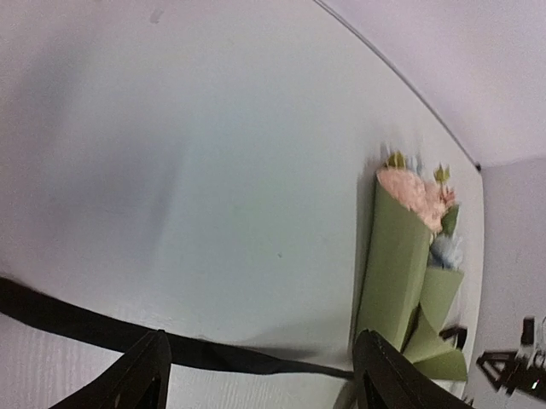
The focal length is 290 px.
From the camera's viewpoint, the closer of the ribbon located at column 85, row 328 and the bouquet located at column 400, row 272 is the ribbon.
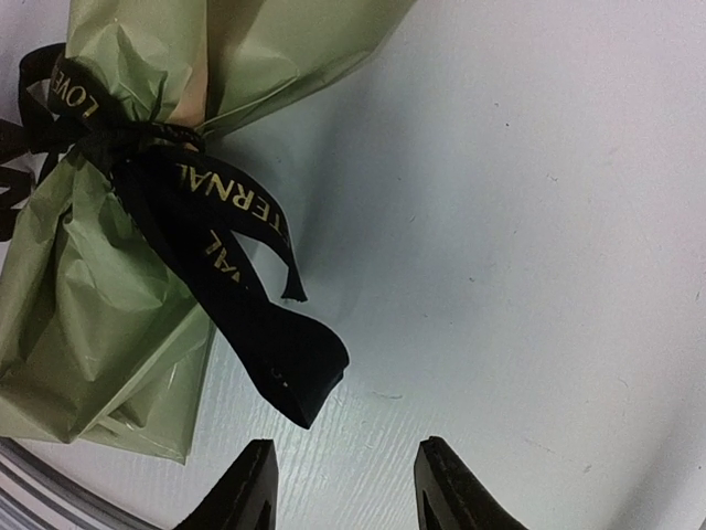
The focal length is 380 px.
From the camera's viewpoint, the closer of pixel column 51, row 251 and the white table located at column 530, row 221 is pixel column 51, row 251.
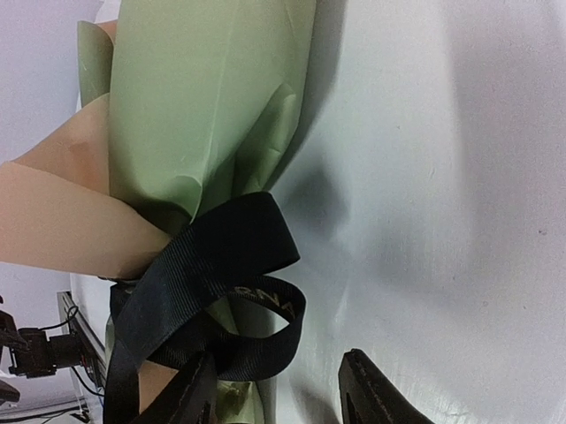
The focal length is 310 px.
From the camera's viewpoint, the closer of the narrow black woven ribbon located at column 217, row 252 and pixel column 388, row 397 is pixel column 388, row 397.
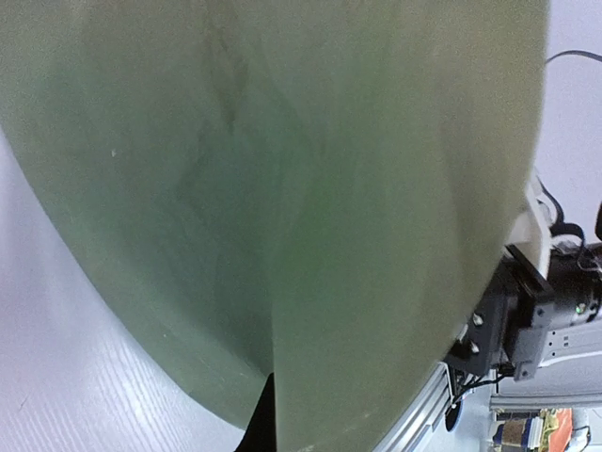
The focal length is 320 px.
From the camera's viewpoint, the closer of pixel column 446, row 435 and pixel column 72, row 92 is pixel column 72, row 92.
